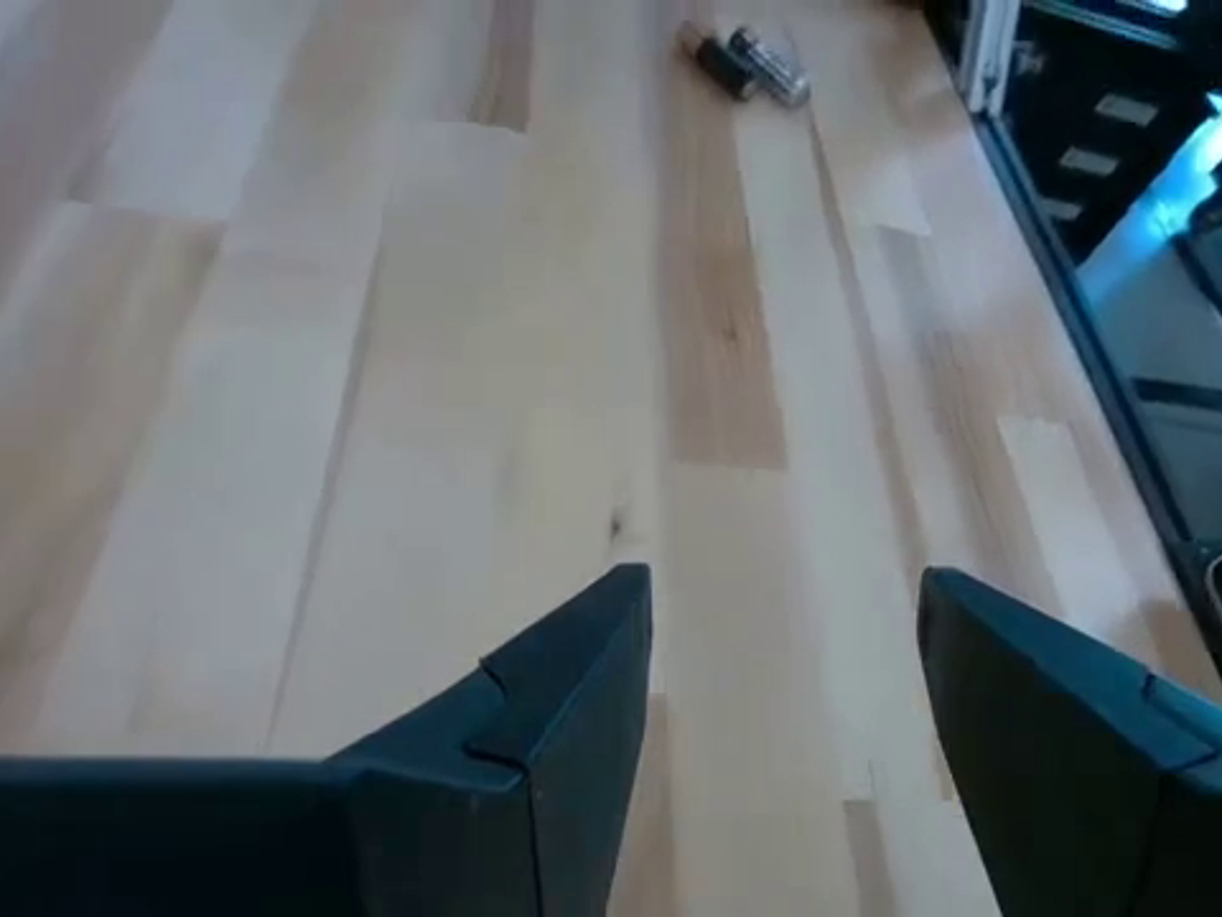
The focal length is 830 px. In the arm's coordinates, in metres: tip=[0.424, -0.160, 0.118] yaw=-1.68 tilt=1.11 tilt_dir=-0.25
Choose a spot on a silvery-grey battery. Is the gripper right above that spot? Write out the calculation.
Silvery-grey battery: at (785, 77)
Where the gripper would land: (630, 856)
Offset right in the picture ~ 0.039 m
Offset up in the picture ~ 0.338 m
Picture right, in the arm's axes = (cos(yaw), sin(yaw)) = (cos(-1.68), sin(-1.68)) = (-0.109, -0.994)
Picture up, in the arm's axes = (-sin(yaw), cos(yaw)) = (0.994, -0.109)
Move = offset right * picture right + offset up * picture up = 0.039 * (-0.109, -0.994) + 0.338 * (0.994, -0.109) = (0.332, -0.076) m
Target = tip + move = (0.424, -0.160) + (0.332, -0.076) = (0.756, -0.236) m
Length of the move = sqrt(0.332**2 + (-0.076)**2) = 0.341 m
Lined up (within 0.02 m)? 0.341 >= 0.02, so no
